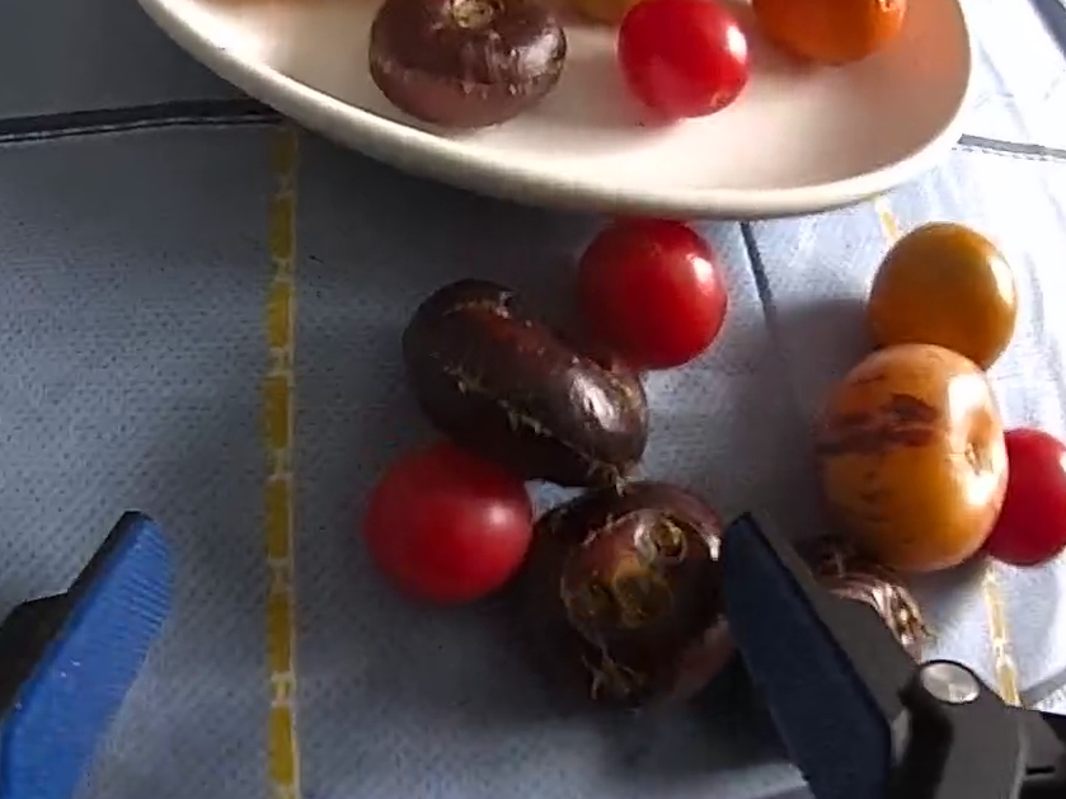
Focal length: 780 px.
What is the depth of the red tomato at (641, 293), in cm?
14.8
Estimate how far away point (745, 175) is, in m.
0.170
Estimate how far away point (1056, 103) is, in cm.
23.6
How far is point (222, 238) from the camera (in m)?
0.162
